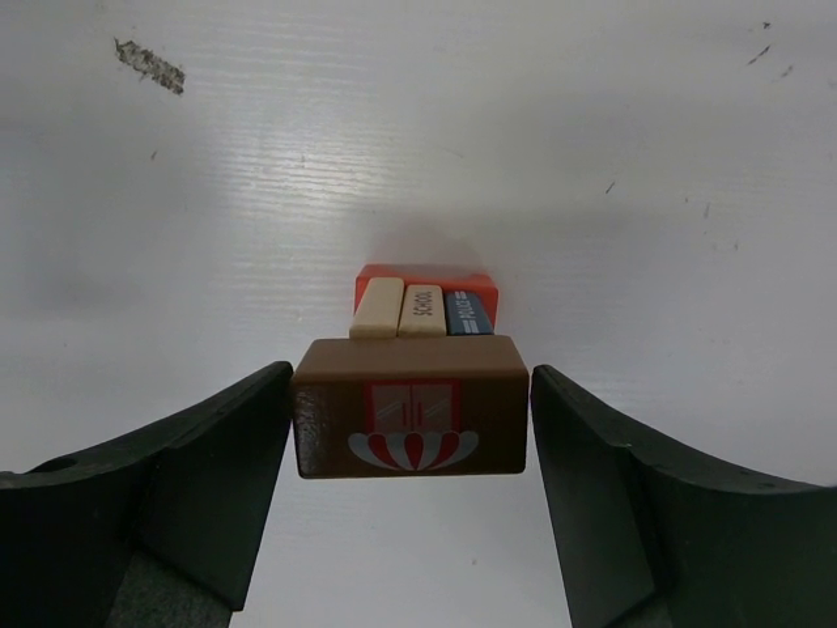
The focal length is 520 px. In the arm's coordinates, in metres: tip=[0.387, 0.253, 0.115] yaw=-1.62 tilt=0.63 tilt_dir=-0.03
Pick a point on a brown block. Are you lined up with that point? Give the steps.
Brown block: at (411, 421)
Spot straight below the gripper: (409, 376)
Error right in the image ≈ 0.001 m
Error up in the image ≈ -0.004 m
Image right, in the arm's axes = (cos(yaw), sin(yaw)) = (cos(-1.62), sin(-1.62)) = (-0.049, -0.999)
Image up, in the arm's axes = (-sin(yaw), cos(yaw)) = (0.999, -0.049)
Move = error right × image right + error up × image up = 0.001 × (-0.049, -0.999) + (-0.004) × (0.999, -0.049) = (-0.004, -0.001) m
New position = tip + move = (0.387, 0.253) + (-0.004, -0.001) = (0.383, 0.252) m
Length of the move = √((-0.004)² + (-0.001)²) = 0.004 m
Lined up (within 0.02 m)? 0.004 < 0.02, so yes
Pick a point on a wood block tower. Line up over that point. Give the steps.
Wood block tower: at (419, 353)
Spot straight below the gripper: (409, 376)
Error right in the image ≈ 0.003 m
Error up in the image ≈ 0.010 m
Image right, in the arm's axes = (cos(yaw), sin(yaw)) = (cos(-1.62), sin(-1.62)) = (-0.049, -0.999)
Image up, in the arm's axes = (-sin(yaw), cos(yaw)) = (0.999, -0.049)
Move = error right × image right + error up × image up = 0.003 × (-0.049, -0.999) + 0.010 × (0.999, -0.049) = (0.010, -0.003) m
New position = tip + move = (0.387, 0.253) + (0.010, -0.003) = (0.397, 0.250) m
Length of the move = √(0.010² + (-0.003)²) = 0.010 m
Already lined up (within 0.02 m)? 0.010 < 0.02, so yes
